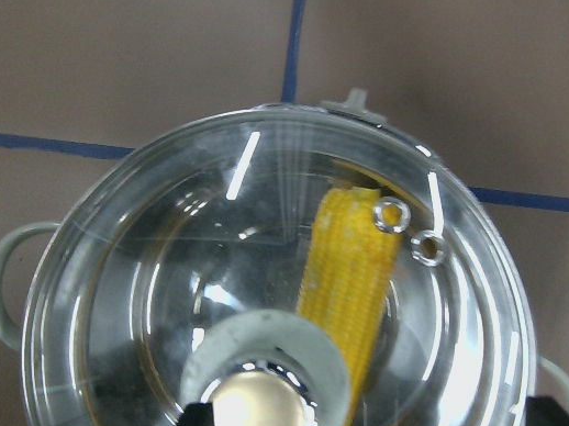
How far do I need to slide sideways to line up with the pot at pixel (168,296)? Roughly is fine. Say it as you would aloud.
Left: four inches.
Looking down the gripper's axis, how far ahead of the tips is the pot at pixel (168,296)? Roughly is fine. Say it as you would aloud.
Six inches.
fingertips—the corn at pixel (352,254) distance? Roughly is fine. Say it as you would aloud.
Five inches.
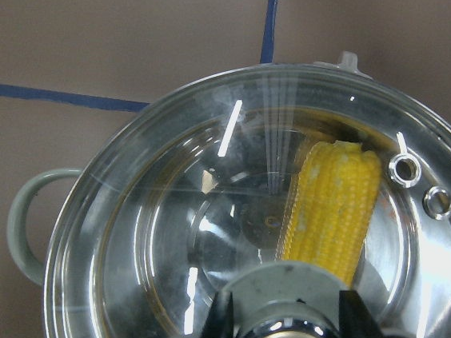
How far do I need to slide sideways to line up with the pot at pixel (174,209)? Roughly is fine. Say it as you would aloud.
Left: three inches.
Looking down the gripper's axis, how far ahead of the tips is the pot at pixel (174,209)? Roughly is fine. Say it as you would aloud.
Four inches.
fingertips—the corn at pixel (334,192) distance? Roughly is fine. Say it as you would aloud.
Three inches.
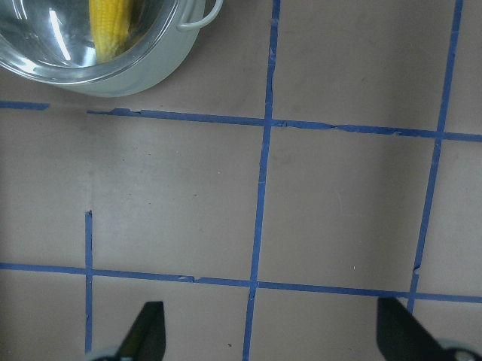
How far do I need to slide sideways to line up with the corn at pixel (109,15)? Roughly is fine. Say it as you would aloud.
Left: six inches.
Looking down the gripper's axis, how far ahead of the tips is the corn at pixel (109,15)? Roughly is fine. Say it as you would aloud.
Nine inches.
